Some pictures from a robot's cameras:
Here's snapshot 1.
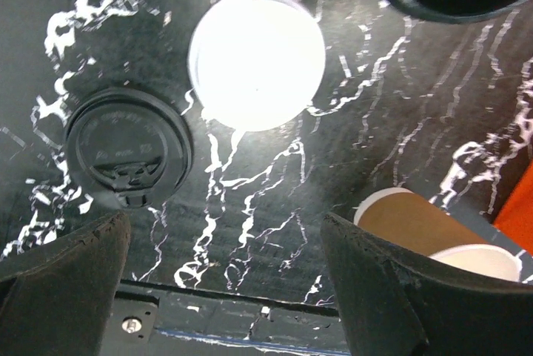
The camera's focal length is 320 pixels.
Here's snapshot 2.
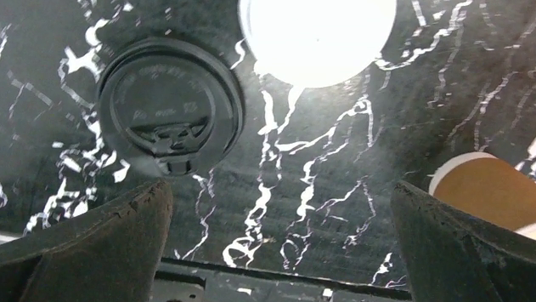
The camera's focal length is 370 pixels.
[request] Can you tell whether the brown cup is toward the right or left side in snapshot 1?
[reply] right
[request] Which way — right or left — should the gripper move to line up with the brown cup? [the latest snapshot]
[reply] right
